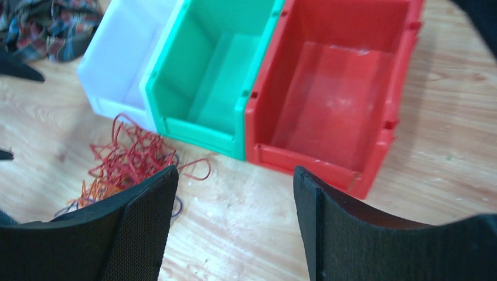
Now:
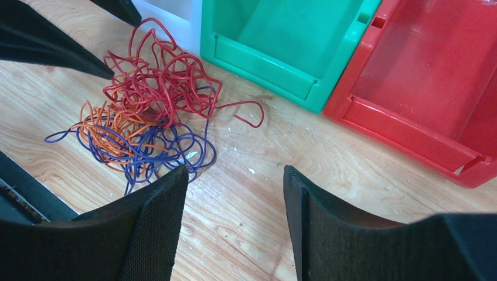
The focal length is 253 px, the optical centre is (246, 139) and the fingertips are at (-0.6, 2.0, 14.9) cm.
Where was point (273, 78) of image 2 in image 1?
[208, 141]
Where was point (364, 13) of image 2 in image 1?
[245, 90]
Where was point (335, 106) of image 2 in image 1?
[251, 154]
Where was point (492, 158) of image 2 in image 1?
[362, 174]
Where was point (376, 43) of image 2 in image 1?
[256, 108]
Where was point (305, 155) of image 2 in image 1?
[247, 194]
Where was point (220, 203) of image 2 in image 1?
[189, 245]
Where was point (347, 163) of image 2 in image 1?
[280, 195]
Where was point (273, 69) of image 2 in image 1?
[205, 135]
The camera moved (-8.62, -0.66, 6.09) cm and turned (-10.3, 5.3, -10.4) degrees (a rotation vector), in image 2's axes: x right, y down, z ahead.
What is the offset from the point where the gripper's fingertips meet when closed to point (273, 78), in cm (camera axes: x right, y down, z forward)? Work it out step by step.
Same point in image 1: (208, 141)
Lens distortion: small
Without the rotation = (208, 141) rotated by (10.3, -5.3, 10.4) degrees = (187, 86)
Parallax in x = 187 - 273 = -86 px
Pixels from centre = 187 - 246 = -59 px
Depth = (focal length · move right - pixels from centre · move ahead) / parallax = (253 · (-8.62) - (-59) · 6.09) / (-86) = (-2180.86 - (-359.31)) / (-86) = -1821.55 / (-86) = 21.2 cm
Right of the camera = (x - centre x) · depth / focal length = (273 - 246) · 21.2 / 253 = 2.3 cm
Down from the camera = (y - centre y) · depth / focal length = (78 - 139) · 21.2 / 253 = -5.1 cm
From the fingertips = (right, down, depth) - fingertips = (2.3, -5.1, 21.2) - (-0.6, 2.0, 14.9) = (2.9, -7.1, 6.3) cm
Between the fingers? no
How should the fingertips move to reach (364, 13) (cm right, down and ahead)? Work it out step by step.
Same point in image 1: (245, 90)
Lens distortion: small
Without the rotation = (245, 90) rotated by (10.3, -5.3, 10.4) degrees = (235, 39)
Parallax in x = 235 - 364 = -129 px
Pixels from centre = 235 - 246 = -11 px
Depth = (focal length · move right - pixels from centre · move ahead) / parallax = (253 · (-8.62) - (-11) · 6.09) / (-129) = (-2180.86 - (-66.99)) / (-129) = -2113.87 / (-129) = 16.4 cm
Right of the camera ≈ 7.8 cm
Down from the camera ≈ -8.3 cm
From the fingertips = (right, down, depth) - fingertips = (7.8, -8.3, 16.4) - (-0.6, 2.0, 14.9) = (8.4, -10.3, 1.5) cm
Between the fingers? no
